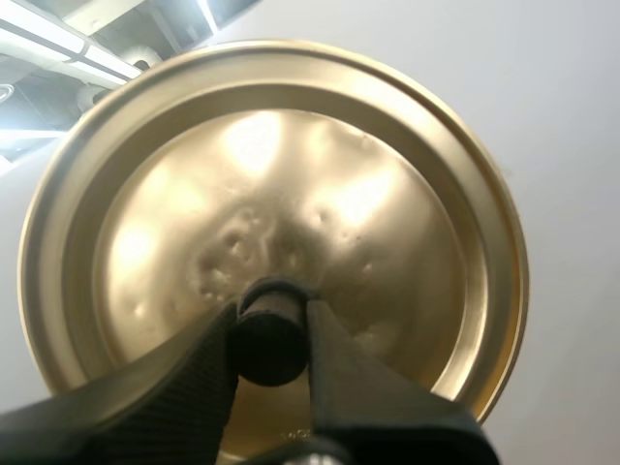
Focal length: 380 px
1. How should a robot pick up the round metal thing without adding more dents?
Grip it gently, without squeezing hard.
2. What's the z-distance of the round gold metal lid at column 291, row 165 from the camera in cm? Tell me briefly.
About 15.6 centimetres from the camera.
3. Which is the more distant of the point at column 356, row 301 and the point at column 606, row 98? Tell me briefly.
The point at column 606, row 98 is the more distant one.
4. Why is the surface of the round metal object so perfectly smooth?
It isn't smooth; its surface has a number of small dents.
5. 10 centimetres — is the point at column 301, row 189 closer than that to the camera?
no
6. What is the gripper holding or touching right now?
The gripper's dark fingers appear to be at a dark knob-like piece in front of the round gold metal object, though it's hard to tell whether they are gripping it.
